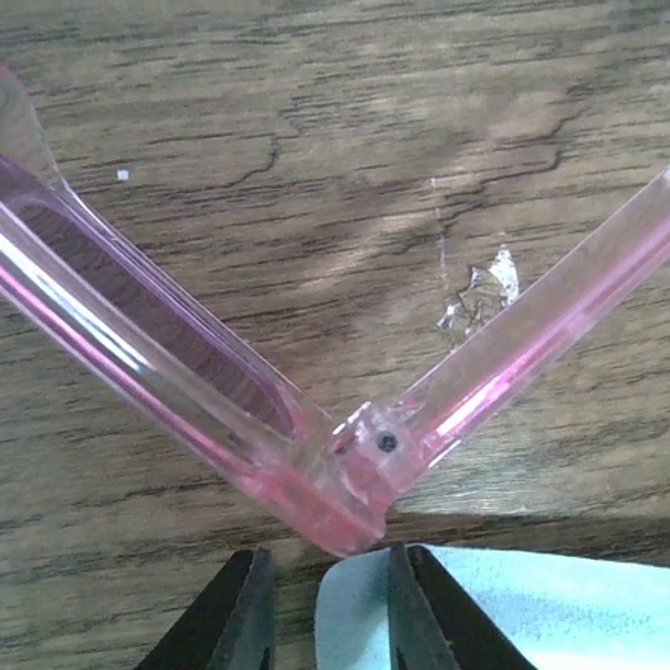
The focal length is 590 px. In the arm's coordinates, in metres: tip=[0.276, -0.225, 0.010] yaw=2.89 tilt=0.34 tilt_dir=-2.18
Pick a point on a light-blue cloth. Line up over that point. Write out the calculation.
Light-blue cloth: pixel (649, 645)
Where the gripper would land: (331, 579)
Offset right in the image ≈ 0.057 m
Offset up in the image ≈ -0.015 m
Image right, in the arm's axes = (cos(yaw), sin(yaw)) = (cos(2.89), sin(2.89)) = (-0.969, 0.249)
Image up, in the arm's axes = (-sin(yaw), cos(yaw)) = (-0.249, -0.969)
Move = offset right · image right + offset up · image up = 0.057 · (-0.969, 0.249) + (-0.015) · (-0.249, -0.969) = (-0.051, 0.029) m
Target = tip + move = (0.276, -0.225) + (-0.051, 0.029) = (0.225, -0.196) m
Length of the move = √((-0.051)² + 0.029²) = 0.059 m
Already lined up (within 0.02 m)? 0.059 ≥ 0.02, so no
